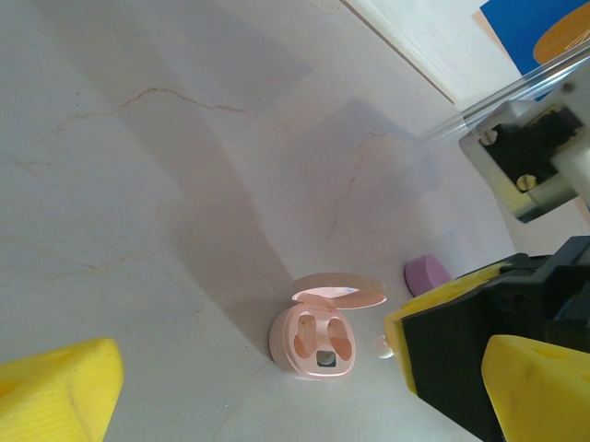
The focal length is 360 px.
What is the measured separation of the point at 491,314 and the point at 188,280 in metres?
0.133

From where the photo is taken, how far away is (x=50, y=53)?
17.1cm

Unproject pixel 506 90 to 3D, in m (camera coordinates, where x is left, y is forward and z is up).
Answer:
(-0.455, 0.775, 0.280)

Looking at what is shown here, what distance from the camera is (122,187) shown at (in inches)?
6.77

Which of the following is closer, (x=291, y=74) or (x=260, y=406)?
(x=260, y=406)

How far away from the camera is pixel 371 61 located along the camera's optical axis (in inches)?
19.55

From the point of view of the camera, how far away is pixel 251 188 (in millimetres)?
235

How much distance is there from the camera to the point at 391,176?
1.306 feet

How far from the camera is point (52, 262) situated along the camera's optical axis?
0.140 m

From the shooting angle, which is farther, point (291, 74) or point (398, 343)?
point (291, 74)

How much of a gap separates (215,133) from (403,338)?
16.2 centimetres

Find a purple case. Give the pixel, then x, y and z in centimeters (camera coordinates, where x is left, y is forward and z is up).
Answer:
(427, 273), at (-11.5, 31.6, -4.7)

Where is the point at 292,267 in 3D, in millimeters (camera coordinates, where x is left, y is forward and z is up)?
(2, 234, -30)

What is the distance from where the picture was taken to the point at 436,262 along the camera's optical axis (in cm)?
33.6

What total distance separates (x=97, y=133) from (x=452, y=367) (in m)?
0.188

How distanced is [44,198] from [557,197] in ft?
0.627

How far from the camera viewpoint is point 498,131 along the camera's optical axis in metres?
0.116

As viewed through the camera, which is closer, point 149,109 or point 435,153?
point 149,109
